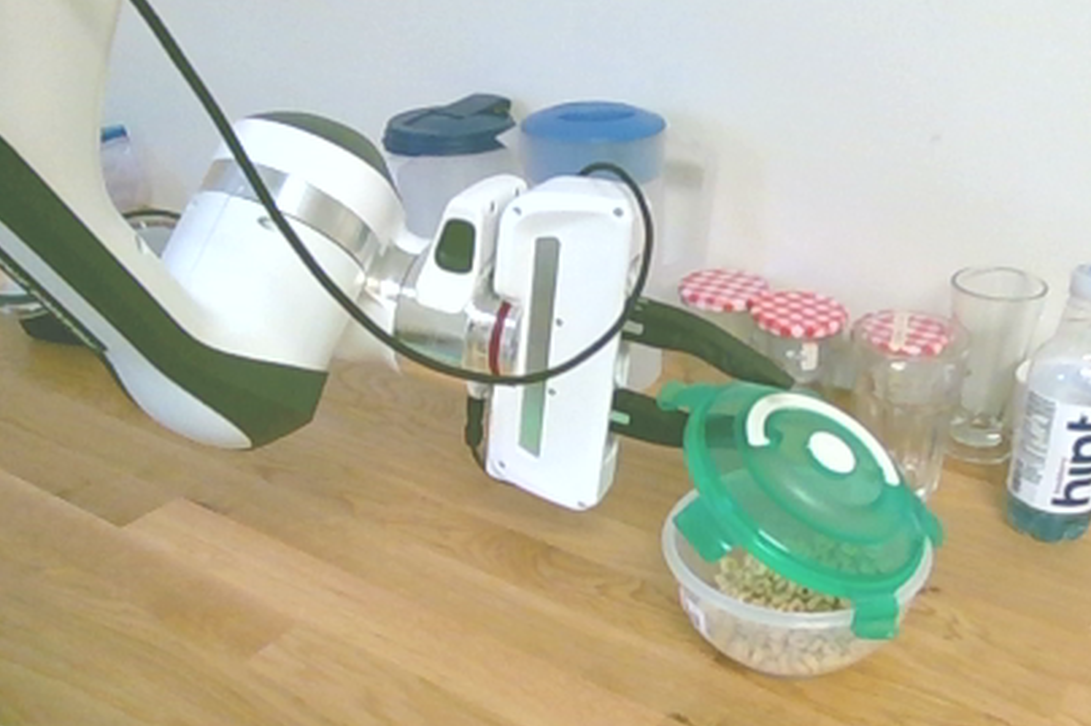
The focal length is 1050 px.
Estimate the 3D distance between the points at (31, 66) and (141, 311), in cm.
11.3
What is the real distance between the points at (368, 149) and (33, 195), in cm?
19.8
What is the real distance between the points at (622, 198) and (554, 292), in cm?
6.6
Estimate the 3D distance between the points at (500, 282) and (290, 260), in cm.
11.4
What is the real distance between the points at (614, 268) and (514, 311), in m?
0.069
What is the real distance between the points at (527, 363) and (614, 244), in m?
0.097
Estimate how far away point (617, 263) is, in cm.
57.1
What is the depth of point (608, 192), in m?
0.562
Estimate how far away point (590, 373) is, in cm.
60.6
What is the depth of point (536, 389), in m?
0.625
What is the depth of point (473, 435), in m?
0.667
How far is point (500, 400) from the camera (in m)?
0.633
